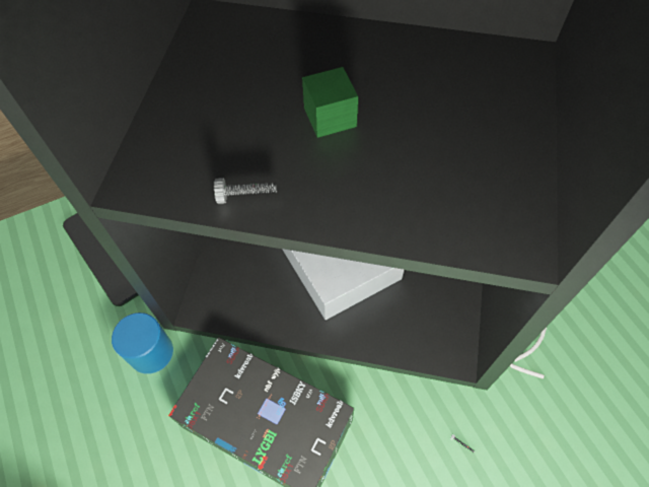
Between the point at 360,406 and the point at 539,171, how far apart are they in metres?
0.327

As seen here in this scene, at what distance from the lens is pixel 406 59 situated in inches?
19.77

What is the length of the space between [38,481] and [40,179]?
0.668 meters

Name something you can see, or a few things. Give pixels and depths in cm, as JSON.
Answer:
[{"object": "bolt", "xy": [240, 189], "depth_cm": 41.7}, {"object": "cylinder", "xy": [142, 343], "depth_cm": 59.2}, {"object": "block", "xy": [330, 101], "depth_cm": 43.0}, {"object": "box", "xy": [264, 416], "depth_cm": 54.8}]

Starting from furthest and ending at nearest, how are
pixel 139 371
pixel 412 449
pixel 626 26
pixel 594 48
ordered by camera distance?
1. pixel 139 371
2. pixel 412 449
3. pixel 594 48
4. pixel 626 26

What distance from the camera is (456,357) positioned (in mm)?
626

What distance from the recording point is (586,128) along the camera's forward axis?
1.258 ft

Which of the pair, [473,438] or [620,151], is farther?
[473,438]

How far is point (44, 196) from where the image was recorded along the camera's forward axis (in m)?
1.111

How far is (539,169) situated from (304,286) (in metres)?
0.326

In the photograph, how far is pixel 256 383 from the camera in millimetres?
565

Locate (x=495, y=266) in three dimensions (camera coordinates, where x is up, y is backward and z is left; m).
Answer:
(-0.017, -0.396, -0.124)

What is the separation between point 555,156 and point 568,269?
11.6 centimetres

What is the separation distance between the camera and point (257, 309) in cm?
65.8

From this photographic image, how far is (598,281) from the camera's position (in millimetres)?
688

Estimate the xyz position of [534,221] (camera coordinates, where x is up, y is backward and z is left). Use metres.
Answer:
(0.017, -0.414, -0.159)

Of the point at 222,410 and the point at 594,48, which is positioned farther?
the point at 222,410

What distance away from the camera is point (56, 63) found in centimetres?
35.8
